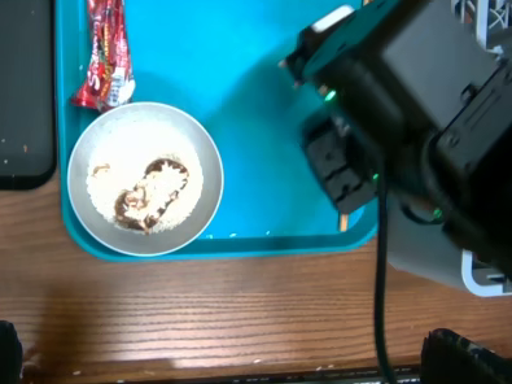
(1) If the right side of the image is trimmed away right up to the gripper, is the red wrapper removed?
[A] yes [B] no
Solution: B
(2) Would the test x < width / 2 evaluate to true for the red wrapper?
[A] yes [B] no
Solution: A
